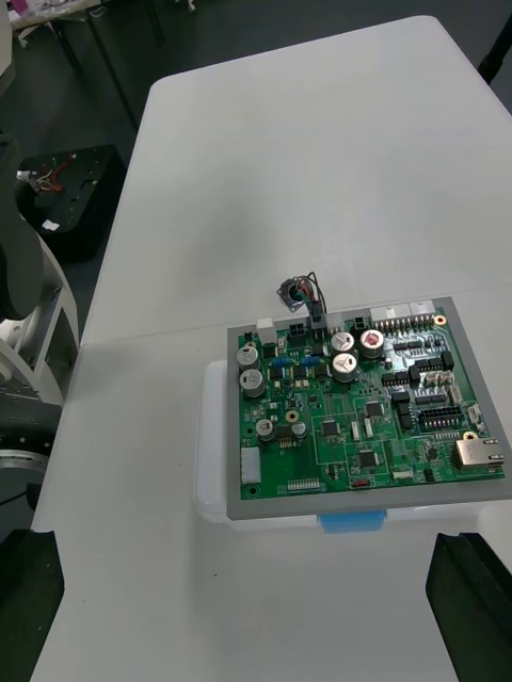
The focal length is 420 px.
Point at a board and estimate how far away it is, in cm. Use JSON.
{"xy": [381, 424], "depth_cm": 30.0}
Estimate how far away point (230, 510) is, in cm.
28.8
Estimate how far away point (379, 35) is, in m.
1.003
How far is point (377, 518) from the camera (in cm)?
30.7
